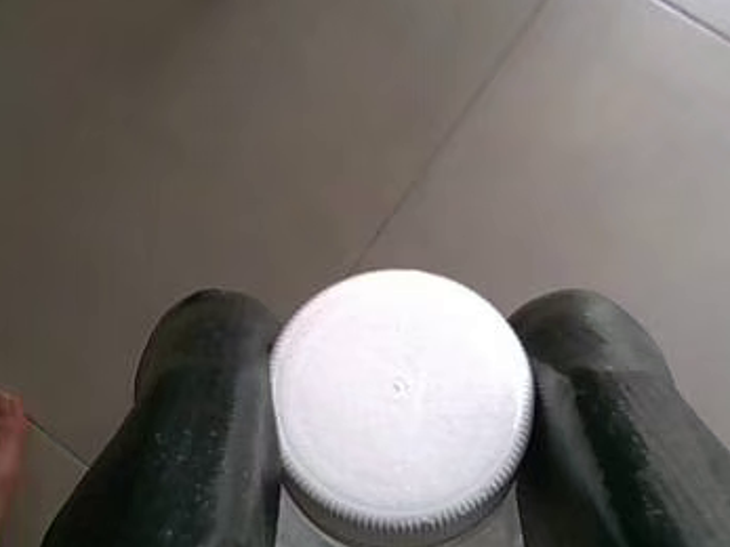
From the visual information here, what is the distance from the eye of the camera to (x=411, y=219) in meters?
0.692

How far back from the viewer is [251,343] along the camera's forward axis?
0.280 feet

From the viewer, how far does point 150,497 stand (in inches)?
2.38

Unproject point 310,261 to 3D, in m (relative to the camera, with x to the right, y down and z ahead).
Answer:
(-0.045, -0.010, 0.697)

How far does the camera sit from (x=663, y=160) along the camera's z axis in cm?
68.3

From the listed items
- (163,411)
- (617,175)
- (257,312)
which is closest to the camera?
(163,411)

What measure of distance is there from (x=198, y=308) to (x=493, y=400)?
33 millimetres

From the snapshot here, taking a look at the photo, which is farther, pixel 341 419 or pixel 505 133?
pixel 505 133

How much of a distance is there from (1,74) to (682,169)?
635 millimetres

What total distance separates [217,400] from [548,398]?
0.031 meters

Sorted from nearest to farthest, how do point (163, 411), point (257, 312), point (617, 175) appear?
point (163, 411), point (257, 312), point (617, 175)

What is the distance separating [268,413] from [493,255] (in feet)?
2.015

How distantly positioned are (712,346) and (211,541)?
66.5 centimetres

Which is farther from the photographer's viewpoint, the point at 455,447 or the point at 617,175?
the point at 617,175

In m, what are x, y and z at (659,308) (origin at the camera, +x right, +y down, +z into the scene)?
(0.229, 0.027, 0.668)

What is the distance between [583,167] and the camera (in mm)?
687

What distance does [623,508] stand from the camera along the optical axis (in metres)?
0.063

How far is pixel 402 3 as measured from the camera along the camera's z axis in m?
0.716

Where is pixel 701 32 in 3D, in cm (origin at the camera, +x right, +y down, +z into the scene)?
(27.3, -19.6, 69.5)

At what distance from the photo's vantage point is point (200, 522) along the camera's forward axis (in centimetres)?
5.9

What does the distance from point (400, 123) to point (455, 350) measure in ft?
2.069

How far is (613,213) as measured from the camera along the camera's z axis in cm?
68.0

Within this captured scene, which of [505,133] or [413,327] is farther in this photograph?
[505,133]
